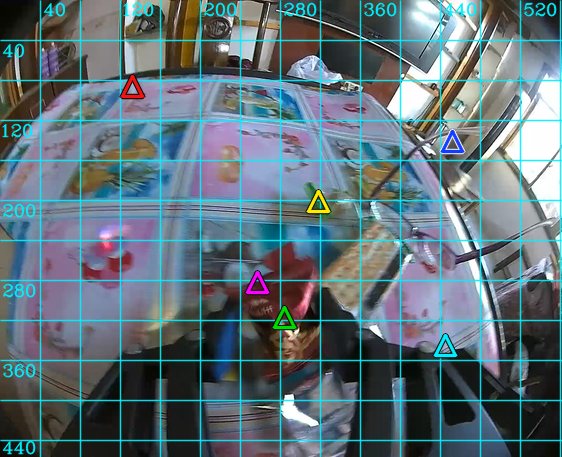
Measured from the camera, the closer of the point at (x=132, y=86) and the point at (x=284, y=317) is the point at (x=284, y=317).
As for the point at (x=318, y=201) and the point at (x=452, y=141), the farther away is the point at (x=452, y=141).
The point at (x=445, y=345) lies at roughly fourteen centimetres from the camera.
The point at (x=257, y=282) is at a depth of eleven centimetres.
